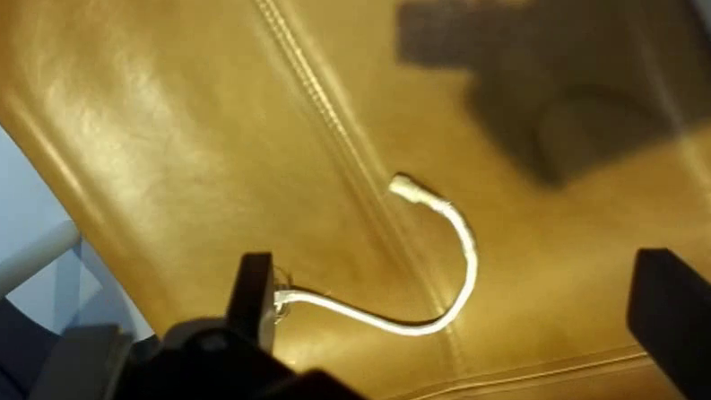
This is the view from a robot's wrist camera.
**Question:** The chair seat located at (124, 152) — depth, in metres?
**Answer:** about 0.461 metres

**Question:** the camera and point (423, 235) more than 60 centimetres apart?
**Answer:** no

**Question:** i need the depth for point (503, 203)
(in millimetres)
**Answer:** about 411 millimetres

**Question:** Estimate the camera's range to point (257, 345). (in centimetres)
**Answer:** about 12.4 centimetres

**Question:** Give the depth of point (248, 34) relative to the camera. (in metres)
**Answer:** about 0.418 metres

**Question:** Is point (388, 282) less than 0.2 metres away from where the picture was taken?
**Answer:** no

